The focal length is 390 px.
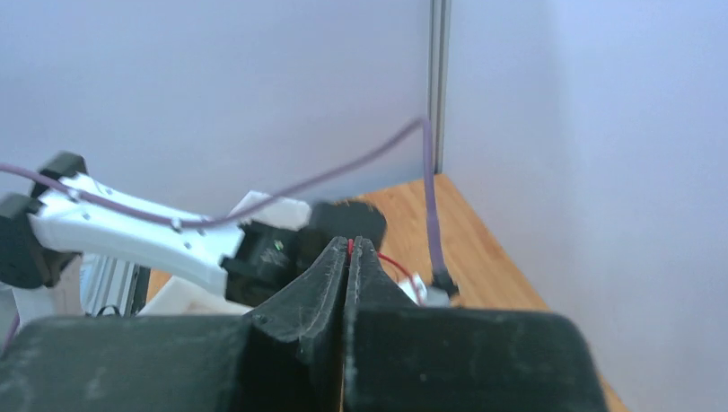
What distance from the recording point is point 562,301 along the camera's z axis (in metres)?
0.624

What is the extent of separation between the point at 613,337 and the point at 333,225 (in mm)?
453

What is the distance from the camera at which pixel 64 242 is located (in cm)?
35.5

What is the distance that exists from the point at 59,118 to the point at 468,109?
75.8 centimetres

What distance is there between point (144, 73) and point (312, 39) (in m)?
0.306

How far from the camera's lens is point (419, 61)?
2.643 ft

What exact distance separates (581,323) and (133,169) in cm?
86.5

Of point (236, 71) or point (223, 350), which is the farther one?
point (236, 71)

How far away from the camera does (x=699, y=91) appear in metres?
0.344

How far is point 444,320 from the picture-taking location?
0.033 metres

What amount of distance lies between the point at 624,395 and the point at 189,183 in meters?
0.860

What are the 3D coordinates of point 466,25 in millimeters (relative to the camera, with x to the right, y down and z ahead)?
(184, -325, 687)

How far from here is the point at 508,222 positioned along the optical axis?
726 millimetres

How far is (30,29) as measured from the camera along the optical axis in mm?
587

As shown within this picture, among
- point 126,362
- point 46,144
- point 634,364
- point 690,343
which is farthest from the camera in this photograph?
point 46,144

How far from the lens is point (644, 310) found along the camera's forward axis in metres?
0.466

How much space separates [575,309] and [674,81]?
14.34 inches

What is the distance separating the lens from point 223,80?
718mm

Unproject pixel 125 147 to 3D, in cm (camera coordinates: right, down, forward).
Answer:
(-46.8, -11.4, 74.6)

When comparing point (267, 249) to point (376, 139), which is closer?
point (267, 249)

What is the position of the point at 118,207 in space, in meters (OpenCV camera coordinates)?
(-0.231, 0.002, 0.359)

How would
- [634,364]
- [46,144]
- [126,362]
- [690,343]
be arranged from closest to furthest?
[126,362]
[690,343]
[634,364]
[46,144]
